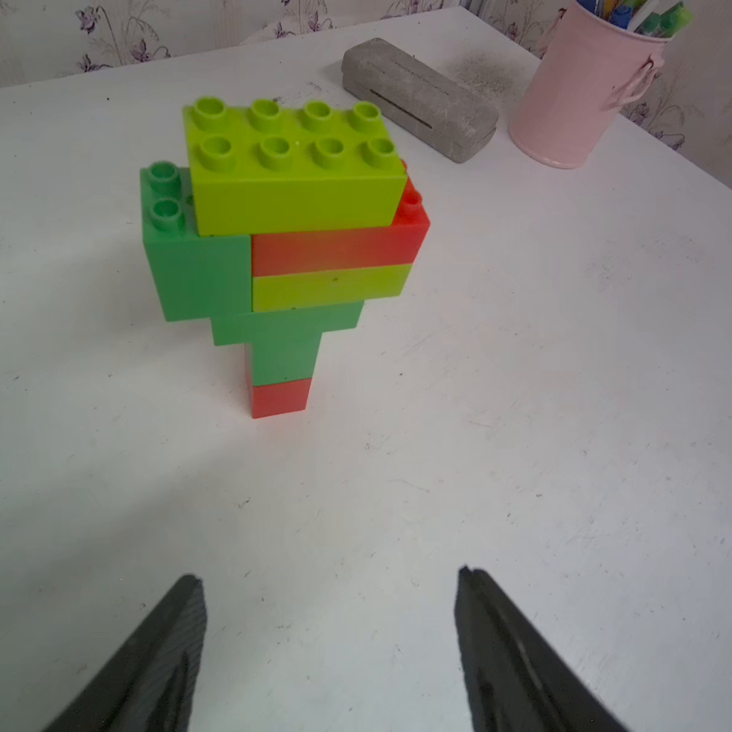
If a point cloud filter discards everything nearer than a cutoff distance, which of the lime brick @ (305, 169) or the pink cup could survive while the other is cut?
the pink cup
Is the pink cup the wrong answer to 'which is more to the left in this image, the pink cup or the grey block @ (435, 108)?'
yes
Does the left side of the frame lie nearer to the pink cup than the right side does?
no
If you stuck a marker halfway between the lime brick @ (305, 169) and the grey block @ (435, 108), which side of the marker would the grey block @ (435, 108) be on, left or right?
right
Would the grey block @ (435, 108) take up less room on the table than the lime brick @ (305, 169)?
no
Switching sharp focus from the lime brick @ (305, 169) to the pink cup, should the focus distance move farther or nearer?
farther
